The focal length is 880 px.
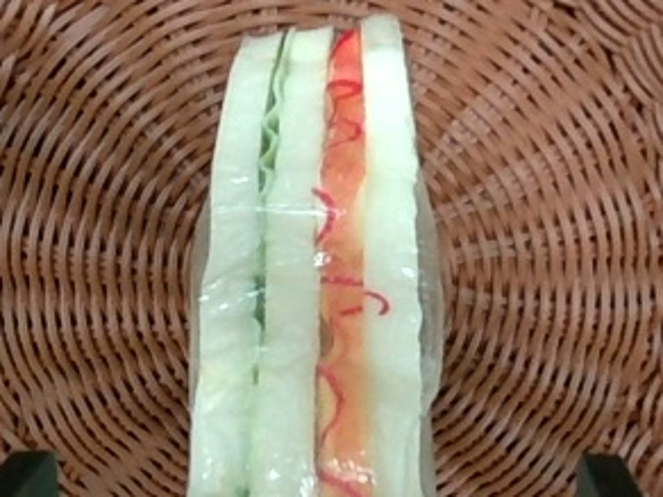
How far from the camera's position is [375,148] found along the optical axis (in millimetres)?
210

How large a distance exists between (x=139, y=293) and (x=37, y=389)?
46 mm

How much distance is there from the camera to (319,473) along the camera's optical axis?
17.3 cm

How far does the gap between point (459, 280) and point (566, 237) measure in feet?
0.11

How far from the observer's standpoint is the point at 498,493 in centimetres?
28.5

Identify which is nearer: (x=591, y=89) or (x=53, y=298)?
(x=591, y=89)

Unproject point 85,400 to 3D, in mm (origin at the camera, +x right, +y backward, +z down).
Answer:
(-77, -288, 48)

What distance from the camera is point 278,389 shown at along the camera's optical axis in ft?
0.59

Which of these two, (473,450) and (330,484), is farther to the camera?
(473,450)

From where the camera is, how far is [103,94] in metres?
0.27

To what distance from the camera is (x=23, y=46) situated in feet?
0.87

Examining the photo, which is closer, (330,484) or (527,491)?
(330,484)

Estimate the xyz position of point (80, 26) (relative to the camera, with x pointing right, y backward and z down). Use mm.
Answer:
(-75, -264, -67)

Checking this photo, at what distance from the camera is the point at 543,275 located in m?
0.26

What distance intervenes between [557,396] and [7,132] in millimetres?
187

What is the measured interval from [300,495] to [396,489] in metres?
0.02

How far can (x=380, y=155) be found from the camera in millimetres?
209
